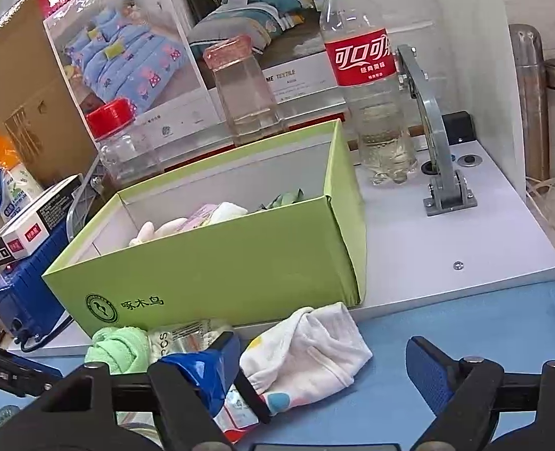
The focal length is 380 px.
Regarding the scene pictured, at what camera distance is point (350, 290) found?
0.820 ft

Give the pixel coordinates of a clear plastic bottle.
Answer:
(370,82)

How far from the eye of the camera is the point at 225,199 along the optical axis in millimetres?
407

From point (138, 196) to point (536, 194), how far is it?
1.631ft

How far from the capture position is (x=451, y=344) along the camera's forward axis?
21.3cm

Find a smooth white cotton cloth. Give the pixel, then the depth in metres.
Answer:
(309,353), 0.219 metres

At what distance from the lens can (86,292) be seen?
0.304m

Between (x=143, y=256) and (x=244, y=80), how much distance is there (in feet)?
0.677

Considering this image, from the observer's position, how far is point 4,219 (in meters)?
0.573

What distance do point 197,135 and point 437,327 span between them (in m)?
0.363

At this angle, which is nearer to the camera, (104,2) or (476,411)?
(476,411)

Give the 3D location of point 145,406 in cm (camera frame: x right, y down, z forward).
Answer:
(-3.4, 4.4, 8.3)

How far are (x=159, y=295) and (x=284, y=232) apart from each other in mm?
121

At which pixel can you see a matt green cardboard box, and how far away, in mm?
[222, 266], 256 mm

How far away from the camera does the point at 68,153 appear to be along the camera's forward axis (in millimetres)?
580

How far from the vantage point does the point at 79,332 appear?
0.375 metres

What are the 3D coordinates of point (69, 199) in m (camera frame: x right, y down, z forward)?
(-0.301, -0.040, 0.492)

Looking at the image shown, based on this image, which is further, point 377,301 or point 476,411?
point 377,301

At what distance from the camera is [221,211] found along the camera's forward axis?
303mm

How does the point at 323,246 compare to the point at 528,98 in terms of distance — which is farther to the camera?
the point at 528,98
